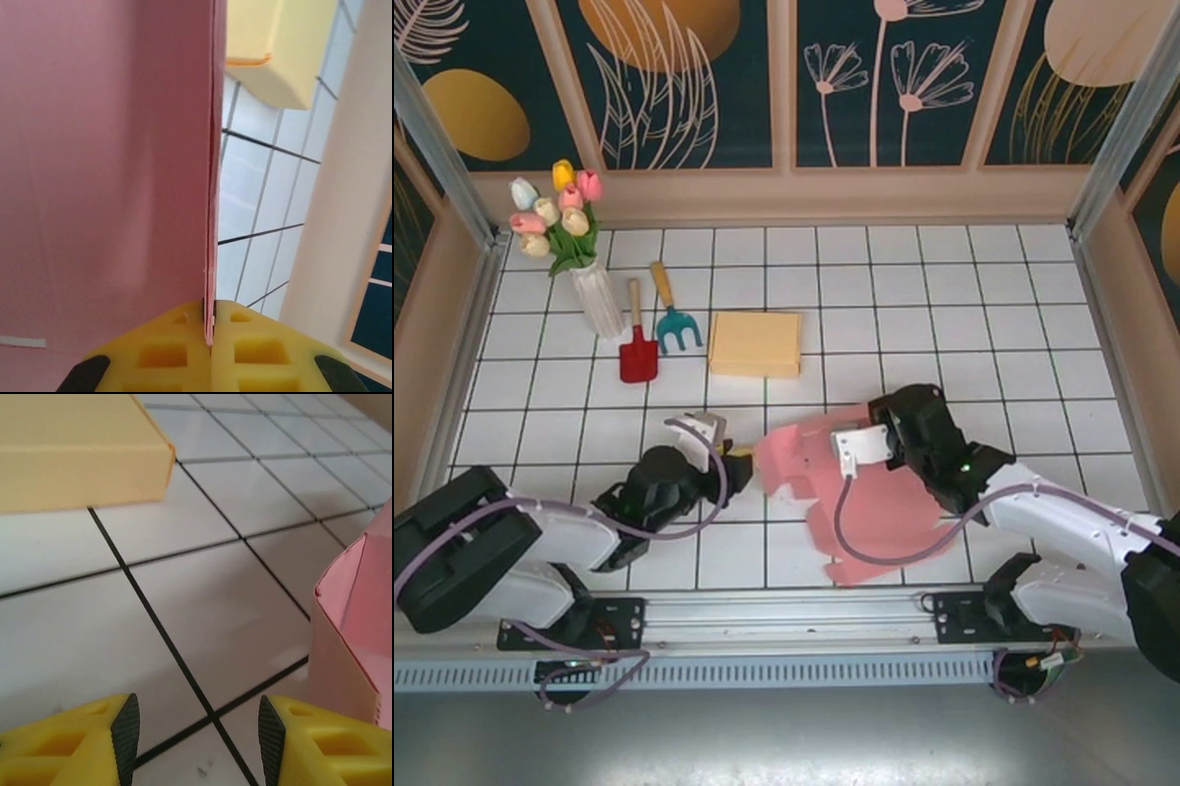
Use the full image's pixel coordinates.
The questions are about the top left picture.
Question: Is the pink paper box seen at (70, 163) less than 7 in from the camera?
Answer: yes

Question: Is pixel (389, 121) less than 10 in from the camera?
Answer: no

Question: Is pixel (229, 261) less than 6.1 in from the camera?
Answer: no

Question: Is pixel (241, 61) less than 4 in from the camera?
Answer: no

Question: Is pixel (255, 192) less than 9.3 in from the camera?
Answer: no

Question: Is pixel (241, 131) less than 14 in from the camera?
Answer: yes

